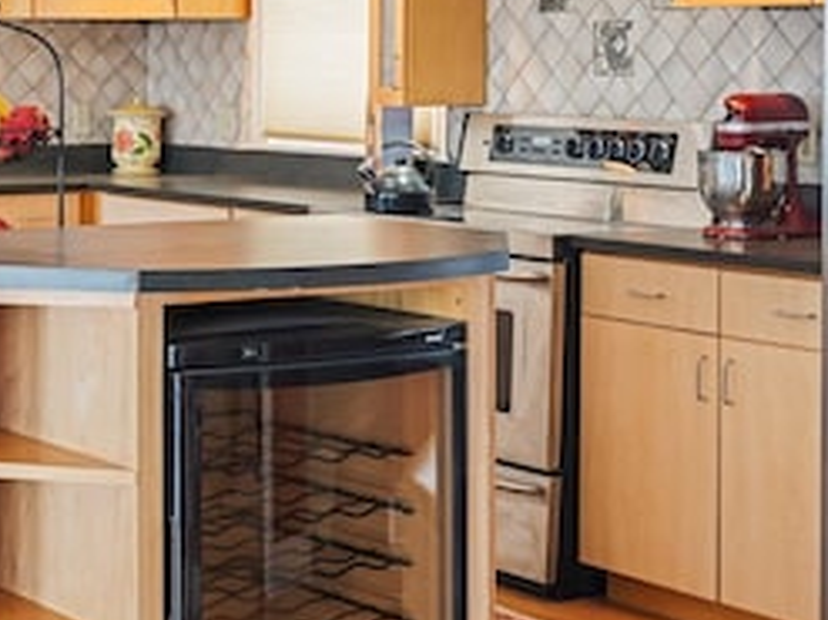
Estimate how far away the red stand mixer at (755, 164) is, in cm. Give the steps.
Edges: (756, 90), (756, 238)
Actual size ≈ 36.3 cm
Size in the image = 238 - 90 = 148 px
Focal length ≈ 2140 px
Depth = focal length × actual size / size in the image = 2140 × 36.3 / 148 = 524.9 cm
